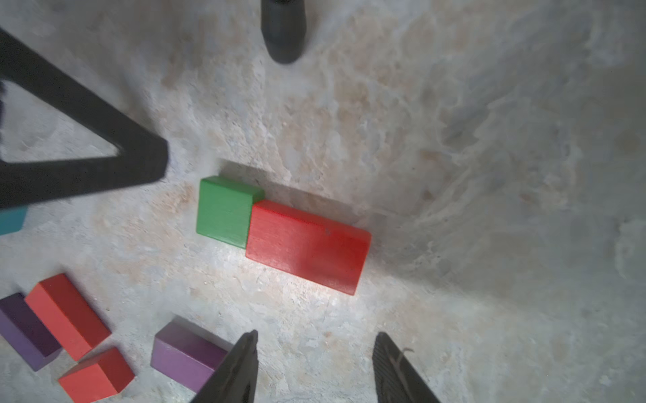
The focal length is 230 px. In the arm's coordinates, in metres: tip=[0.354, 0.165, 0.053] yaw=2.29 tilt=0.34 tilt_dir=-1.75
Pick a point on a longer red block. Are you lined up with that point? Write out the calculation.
Longer red block: at (307, 245)
Going straight down, the gripper lands at: (330, 289)
Gap right in the image ≈ -0.010 m
Gap up in the image ≈ 0.030 m
Image right, in the arm's axes = (cos(yaw), sin(yaw)) = (cos(2.29), sin(2.29)) = (-0.659, 0.752)
Image up, in the arm's axes = (-sin(yaw), cos(yaw)) = (-0.752, -0.659)
Move = gap right × image right + gap up × image up = -0.010 × (-0.659, 0.752) + 0.030 × (-0.752, -0.659) = (-0.016, -0.027) m
Goal = tip + move = (0.354, 0.165) + (-0.016, -0.027) = (0.338, 0.138) m
Length of the move = √((-0.016)² + (-0.027)²) = 0.031 m
Lined up (within 0.02 m)? 0.031 ≥ 0.02, so no
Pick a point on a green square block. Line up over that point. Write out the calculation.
Green square block: at (225, 211)
Going straight down, the gripper lands at: (330, 289)
Gap right in the image ≈ -0.054 m
Gap up in the image ≈ 0.045 m
Image right, in the arm's axes = (cos(yaw), sin(yaw)) = (cos(2.29), sin(2.29)) = (-0.659, 0.752)
Image up, in the arm's axes = (-sin(yaw), cos(yaw)) = (-0.752, -0.659)
Move = gap right × image right + gap up × image up = -0.054 × (-0.659, 0.752) + 0.045 × (-0.752, -0.659) = (0.002, -0.070) m
Goal = tip + move = (0.354, 0.165) + (0.002, -0.070) = (0.356, 0.095) m
Length of the move = √(0.002² + (-0.070)²) = 0.070 m
Already lined up (within 0.02 m)? 0.070 ≥ 0.02, so no
